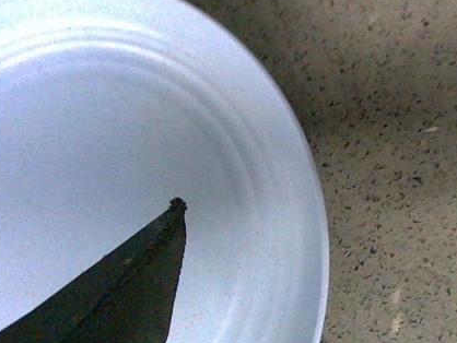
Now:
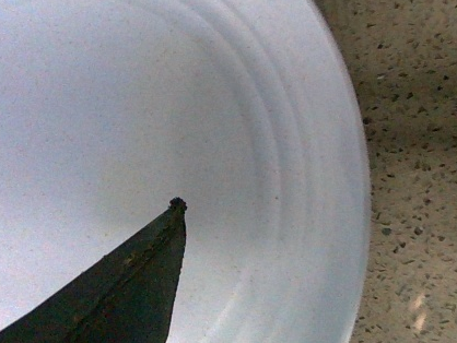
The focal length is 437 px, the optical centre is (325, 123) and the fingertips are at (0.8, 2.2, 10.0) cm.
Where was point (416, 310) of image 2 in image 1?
[376, 316]
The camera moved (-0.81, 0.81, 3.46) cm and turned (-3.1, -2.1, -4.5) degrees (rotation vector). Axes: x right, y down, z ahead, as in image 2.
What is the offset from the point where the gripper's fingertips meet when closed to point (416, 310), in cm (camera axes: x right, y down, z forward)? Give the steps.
Same point in image 1: (376, 316)
Lens distortion: small
Without the rotation = (376, 316) rotated by (3.1, 2.1, 4.5) degrees = (377, 293)
Shift in x = 377 - 416 = -39 px
Pixels from centre = 377 - 325 = 52 px
Depth = (focal length * move right - pixels from centre * move ahead) / shift = (437 * (-0.81) - 52 * 3.46) / (-39) = (-353.97 - 179.92) / (-39) = -533.89 / (-39) = 13.7 cm
Right of the camera = (x - centre x) * depth / focal length = (416 - 325) * 13.7 / 437 = 2.9 cm
Down from the camera = (y - centre y) * depth / focal length = (310 - 123) * 13.7 / 437 = 5.9 cm
Offset = (right, down, depth) - fingertips = (2.9, 5.9, 13.7) - (0.8, 2.2, 10.0) = (2.1, 3.7, 3.7) cm
Would closing now pinch that exact spot? no
